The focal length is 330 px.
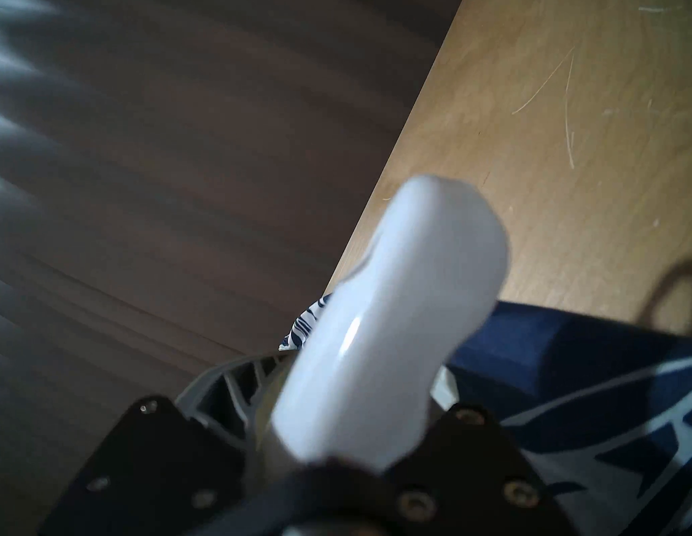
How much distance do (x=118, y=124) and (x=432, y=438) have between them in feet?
4.120

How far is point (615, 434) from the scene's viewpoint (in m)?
0.075

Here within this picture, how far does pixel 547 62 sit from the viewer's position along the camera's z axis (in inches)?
6.52

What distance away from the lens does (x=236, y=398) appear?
0.286 ft

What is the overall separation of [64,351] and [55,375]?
15.1 cm

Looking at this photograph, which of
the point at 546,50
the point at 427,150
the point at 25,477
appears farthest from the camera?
the point at 25,477

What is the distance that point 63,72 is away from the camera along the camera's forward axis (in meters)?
0.852

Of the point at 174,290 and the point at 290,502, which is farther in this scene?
the point at 174,290

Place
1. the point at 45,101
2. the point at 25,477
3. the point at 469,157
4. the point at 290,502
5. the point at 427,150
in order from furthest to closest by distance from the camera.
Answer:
the point at 25,477, the point at 45,101, the point at 427,150, the point at 469,157, the point at 290,502

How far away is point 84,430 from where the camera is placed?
1.248 metres

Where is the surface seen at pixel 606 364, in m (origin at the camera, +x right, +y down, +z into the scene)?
(0.071, 0.027, 0.084)

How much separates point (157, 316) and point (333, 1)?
1203 mm

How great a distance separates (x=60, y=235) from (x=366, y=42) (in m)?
1.248

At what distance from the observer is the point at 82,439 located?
1.261 metres

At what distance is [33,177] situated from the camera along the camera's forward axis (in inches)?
37.35

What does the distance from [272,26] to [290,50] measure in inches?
3.52

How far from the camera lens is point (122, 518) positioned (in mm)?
44

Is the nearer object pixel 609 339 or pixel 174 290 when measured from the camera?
pixel 609 339

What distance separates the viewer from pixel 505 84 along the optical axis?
0.205 meters

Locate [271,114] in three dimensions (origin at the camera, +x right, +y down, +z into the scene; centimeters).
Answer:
(-22.6, -47.4, 95.9)

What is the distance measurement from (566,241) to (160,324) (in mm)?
1290

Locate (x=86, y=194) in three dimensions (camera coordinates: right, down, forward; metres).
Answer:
(-0.906, -0.255, 0.987)

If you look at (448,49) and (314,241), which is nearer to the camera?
(448,49)
